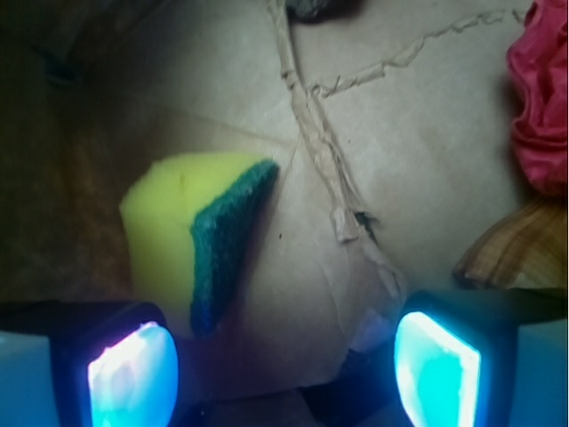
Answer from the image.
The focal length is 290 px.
Compute the norm of the vector from the point at (539, 66) to the green sponge located at (200, 241). Use mm. Just the number.
100
Estimate the camera's range to the point at (189, 311). Use mm. Just the number.
88
If you stretched a string from the point at (369, 174) straight to the point at (288, 274), how long would it be, in mm? Just the number.
44
the depth at the green sponge located at (200, 241), in mm? Just the number.
75
how far is it the point at (189, 311) to the point at (188, 237)
Use mm. Just the number.
26
What's the z-distance of the point at (288, 274) from the camera, in mm? Just the number.
102
